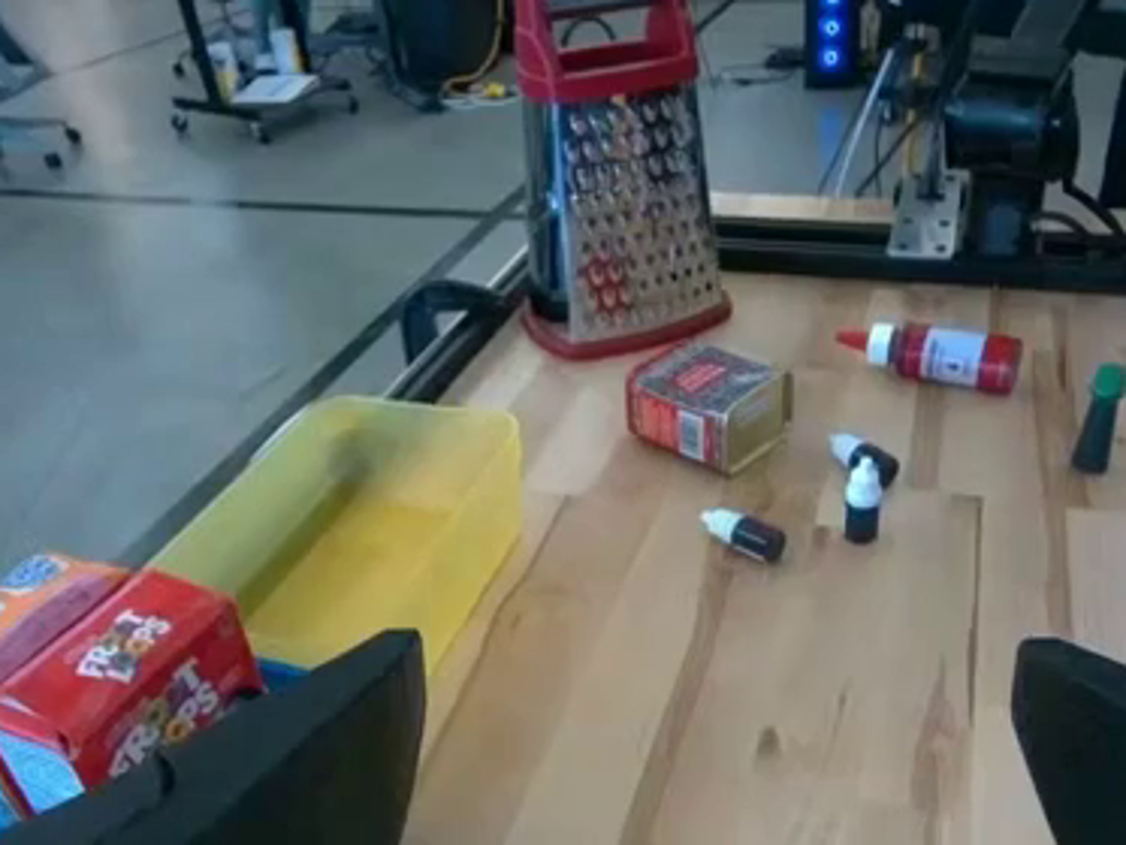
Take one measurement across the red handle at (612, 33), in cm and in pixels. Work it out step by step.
True size ≈ 10.7 cm
Opposite edges: (514, 44), (694, 24)
Size in the image = √((694 − 514)² + (44 − 24)²) = 181 px
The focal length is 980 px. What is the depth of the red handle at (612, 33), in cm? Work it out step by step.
Depth = focal length × true size / size in the image = 980 × 10.7 / 181 = 57.9 cm
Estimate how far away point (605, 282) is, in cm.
60.8
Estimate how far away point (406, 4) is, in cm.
268.4
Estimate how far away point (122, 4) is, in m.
3.81
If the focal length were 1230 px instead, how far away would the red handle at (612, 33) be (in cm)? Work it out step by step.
Depth = focal length × true size / size in the image = 1230 × 10.7 / 181 = 72.7 cm
